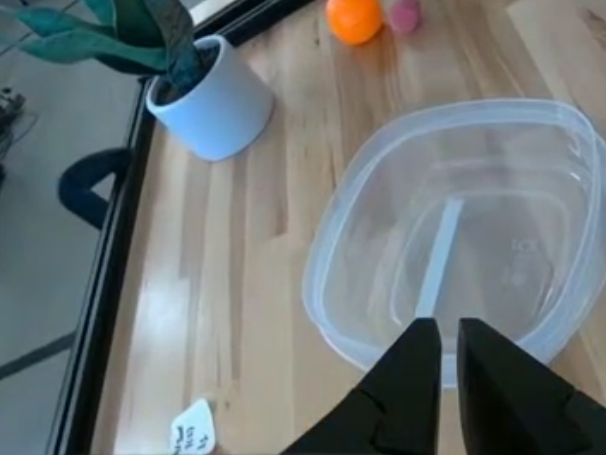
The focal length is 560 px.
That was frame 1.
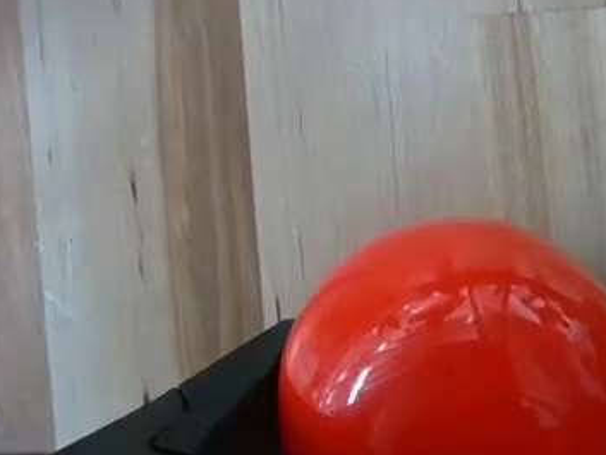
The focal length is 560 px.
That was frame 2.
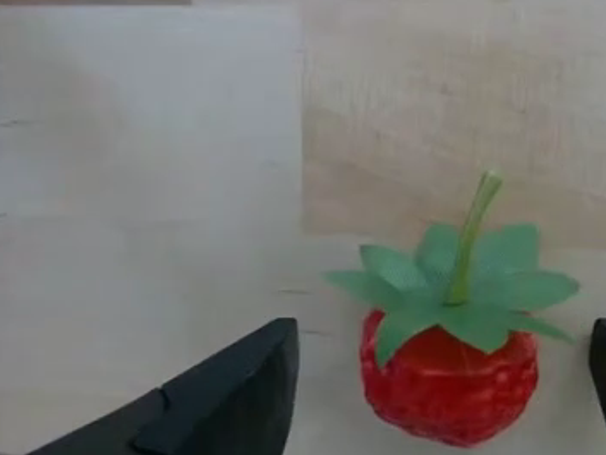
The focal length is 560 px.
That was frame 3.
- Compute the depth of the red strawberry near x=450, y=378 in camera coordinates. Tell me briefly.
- 8.2 cm.
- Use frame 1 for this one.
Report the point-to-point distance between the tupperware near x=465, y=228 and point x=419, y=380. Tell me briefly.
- Estimated: 27.5 cm.
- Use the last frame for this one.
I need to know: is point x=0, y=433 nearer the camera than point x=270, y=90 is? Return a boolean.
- false
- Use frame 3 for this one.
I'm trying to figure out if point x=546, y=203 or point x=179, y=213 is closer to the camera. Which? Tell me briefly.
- Going with point x=546, y=203.
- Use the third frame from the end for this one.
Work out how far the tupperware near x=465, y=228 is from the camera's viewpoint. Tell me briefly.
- 33.5 cm from the camera.
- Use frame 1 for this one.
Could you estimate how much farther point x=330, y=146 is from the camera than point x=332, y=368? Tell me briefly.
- Just about 13.1 cm.
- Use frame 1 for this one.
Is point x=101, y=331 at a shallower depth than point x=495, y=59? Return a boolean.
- false
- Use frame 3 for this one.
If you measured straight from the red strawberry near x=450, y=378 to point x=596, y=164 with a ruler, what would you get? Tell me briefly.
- The distance is about 4.8 cm.
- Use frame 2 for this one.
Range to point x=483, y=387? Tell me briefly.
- 6.5 cm from the camera.
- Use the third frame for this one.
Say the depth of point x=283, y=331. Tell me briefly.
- I'd say 9.9 cm.
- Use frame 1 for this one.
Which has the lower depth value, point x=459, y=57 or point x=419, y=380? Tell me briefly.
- Point x=419, y=380.
